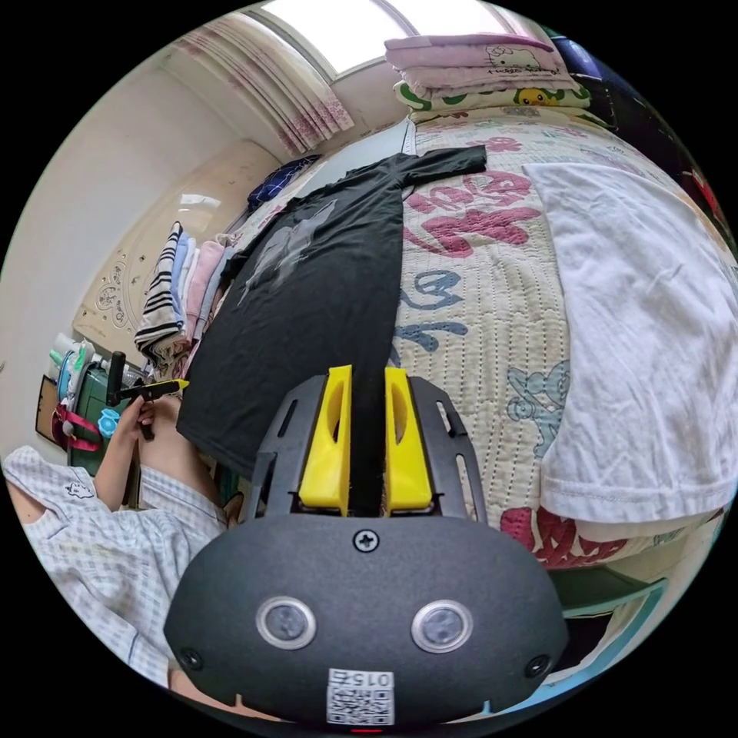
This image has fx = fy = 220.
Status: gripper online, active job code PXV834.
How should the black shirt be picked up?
Pinch the fabric gently at an edge and lift slowly so it doesn't snag or bunch up.
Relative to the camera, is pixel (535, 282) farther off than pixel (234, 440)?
Nope
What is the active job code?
The active job code is PXV834.
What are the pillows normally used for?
Resting the head
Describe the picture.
A gripper with yellow fingers is held over a bed with clothes laid out on a patterned quilt, while a seated person holds another tool at the left.
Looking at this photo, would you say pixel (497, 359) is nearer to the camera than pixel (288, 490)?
Nope
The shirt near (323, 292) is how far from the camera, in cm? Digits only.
26.0
